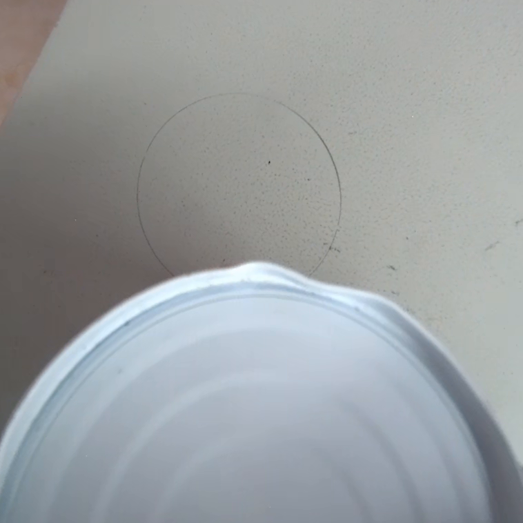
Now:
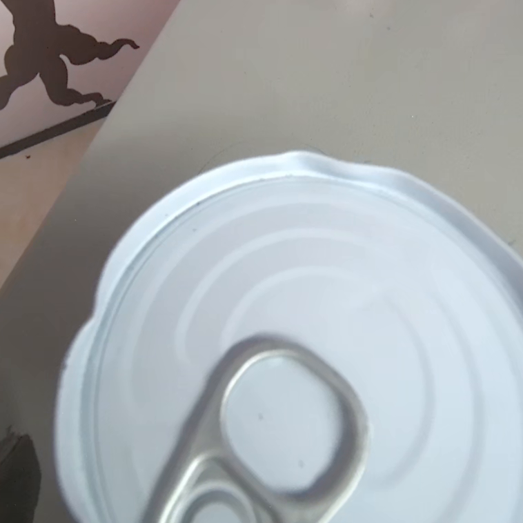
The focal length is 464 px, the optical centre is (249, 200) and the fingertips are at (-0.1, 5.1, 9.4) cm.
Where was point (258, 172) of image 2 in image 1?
[208, 279]
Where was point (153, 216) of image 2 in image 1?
[72, 352]
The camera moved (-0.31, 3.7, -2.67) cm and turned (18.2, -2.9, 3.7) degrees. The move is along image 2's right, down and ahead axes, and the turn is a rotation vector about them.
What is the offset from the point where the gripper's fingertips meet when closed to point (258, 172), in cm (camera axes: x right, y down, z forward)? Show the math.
Match in image 1: (208, 279)
Lens distortion: small
Without the rotation = (208, 279) rotated by (-18.2, 2.9, -3.7) degrees = (239, 447)
Disparity in y = 447 − 172 = 275 px
Pixels from centre = 447 − 200 = 247 px
Depth = (focal length × move down − pixels from centre × move ahead) / disparity = (464 × 3.7 − 247 × (-2.67)) / 275 = (1716.8 − (-659.49)) / 275 = 2376.29 / 275 = 8.6 cm
Right of the camera = (x − centre x) × depth / focal length = (258 − 249) × 8.6 / 464 = 0.2 cm
Down from the camera = (y − centre y) × depth / focal length = (172 − 200) × 8.6 / 464 = -0.5 cm
From the fingertips = (right, down, depth) − fingertips = (0.2, -0.5, 8.6) − (-0.1, 5.1, 9.4) = (0.3, -5.6, -0.8) cm
Between the fingers? no
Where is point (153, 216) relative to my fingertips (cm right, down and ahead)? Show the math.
Match in image 1: (72, 352)
Lens distortion: small
Without the rotation = (72, 352) rotated by (-18.2, 2.9, -3.7) degrees = (86, 549)
Disparity in y = 549 − 216 = 333 px
Pixels from centre = 549 − 200 = 349 px
Depth = (focal length × move down − pixels from centre × move ahead) / disparity = (464 × 3.7 − 349 × (-2.67)) / 333 = (1716.8 − (-931.83)) / 333 = 2648.63 / 333 = 8.0 cm
Right of the camera = (x − centre x) × depth / focal length = (153 − 249) × 8.0 / 464 = -1.7 cm
Down from the camera = (y − centre y) × depth / focal length = (216 − 200) × 8.0 / 464 = 0.3 cm
From the fingertips = (right, down, depth) − fingertips = (-1.7, 0.3, 8.0) − (-0.1, 5.1, 9.4) = (-1.6, -4.8, -1.4) cm
Between the fingers? no
